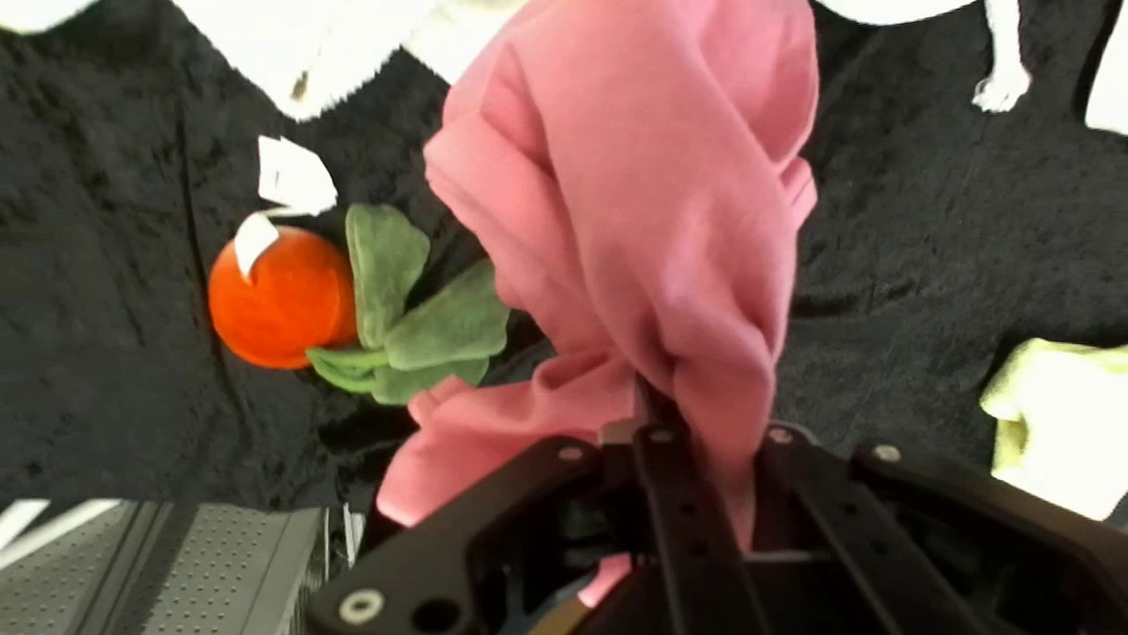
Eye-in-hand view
Question: Is the breadth of the red plush ball smaller than 3cm? Answer yes or no.
Answer: no

Question: I'd like to know the distance between the pink cloth near (653, 177) and the red plush ball near (282, 295).
Answer: approx 25.4cm

Question: camera to the red plush ball distance pls
Answer: Approximately 31.9cm.

